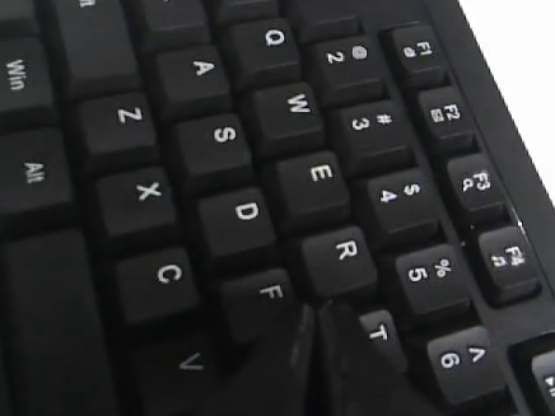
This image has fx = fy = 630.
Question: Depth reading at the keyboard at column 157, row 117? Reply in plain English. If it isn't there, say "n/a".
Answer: The keyboard at column 157, row 117 lies at roughly 5.7 inches from the camera.

